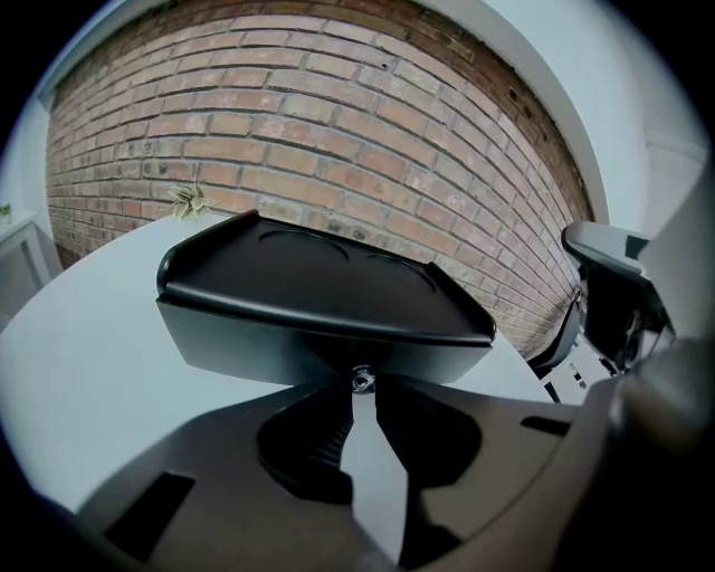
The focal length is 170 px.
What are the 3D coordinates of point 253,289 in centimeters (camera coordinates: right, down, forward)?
(-6.7, 0.1, 9.6)

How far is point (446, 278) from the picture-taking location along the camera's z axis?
0.194 meters

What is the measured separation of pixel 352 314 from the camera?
106mm

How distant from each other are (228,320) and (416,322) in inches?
4.86

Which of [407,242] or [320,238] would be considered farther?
[407,242]

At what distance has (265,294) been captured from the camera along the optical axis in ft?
0.317

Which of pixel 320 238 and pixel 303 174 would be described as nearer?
pixel 320 238

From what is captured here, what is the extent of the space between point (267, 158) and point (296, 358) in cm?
39.6

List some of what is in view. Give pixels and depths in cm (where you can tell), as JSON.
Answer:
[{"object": "black lid", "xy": [303, 279], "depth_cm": 11.6}, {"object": "small metal drawer knob", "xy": [360, 379]}]

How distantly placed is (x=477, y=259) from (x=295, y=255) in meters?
0.553

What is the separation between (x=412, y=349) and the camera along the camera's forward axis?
4.41 inches

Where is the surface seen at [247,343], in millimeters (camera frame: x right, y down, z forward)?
(-73, 36, 95)

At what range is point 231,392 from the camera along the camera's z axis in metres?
0.099

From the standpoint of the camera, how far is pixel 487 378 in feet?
0.593

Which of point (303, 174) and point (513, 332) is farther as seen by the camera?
point (513, 332)

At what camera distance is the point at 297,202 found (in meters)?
0.339

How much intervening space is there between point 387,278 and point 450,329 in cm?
7.0

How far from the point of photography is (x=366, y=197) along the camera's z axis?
13.85 inches
